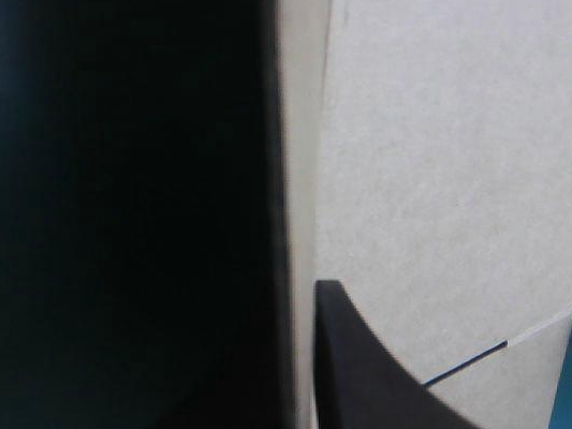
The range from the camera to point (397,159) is 17.8 cm.
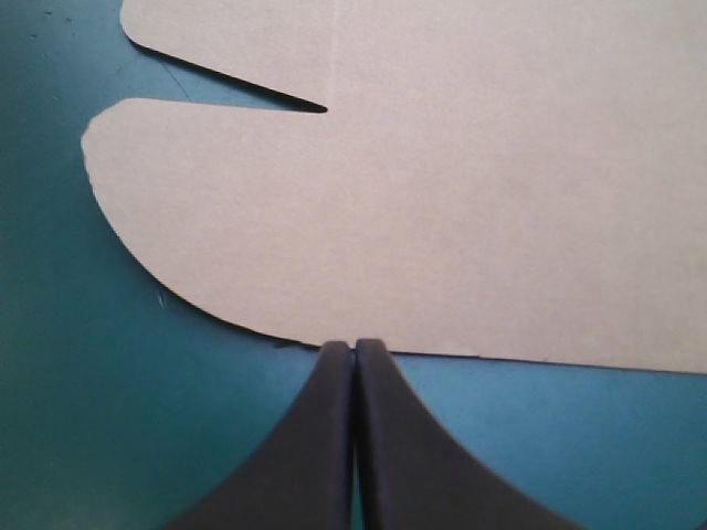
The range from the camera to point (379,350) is 10.9 cm.
